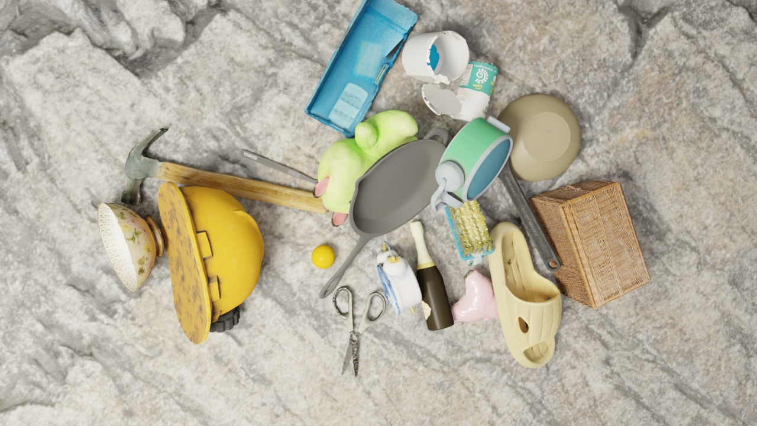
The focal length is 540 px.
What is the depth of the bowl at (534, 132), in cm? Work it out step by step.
Opposite edges: (536, 93), (536, 182)
Real span ≈ 15.0 cm
Span in the image = 182 − 93 = 89 px
Distance = focal length × real span / span in the image = 540 × 15.0 / 89 = 91.0 cm
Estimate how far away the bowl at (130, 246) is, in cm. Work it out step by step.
Opposite edges: (102, 202), (138, 288)
Real span ≈ 14.7 cm
Span in the image = √((138 − 102)² + (288 − 202)²) = 93 px
Distance = focal length × real span / span in the image = 540 × 14.7 / 93 = 85.4 cm
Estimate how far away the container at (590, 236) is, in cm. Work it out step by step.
Opposite edges: (568, 184), (608, 302)
Real span ≈ 20.8 cm
Span in the image = √((608 − 568)² + (302 − 184)²) = 125 px
Distance = focal length × real span / span in the image = 540 × 20.8 / 125 = 89.9 cm
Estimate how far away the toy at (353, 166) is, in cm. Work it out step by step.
Opposite edges: (407, 113), (323, 207)
Real span ≈ 20.2 cm
Span in the image = √((407 − 323)² + (207 − 113)²) = 126 px
Distance = focal length × real span / span in the image = 540 × 20.2 / 126 = 86.6 cm
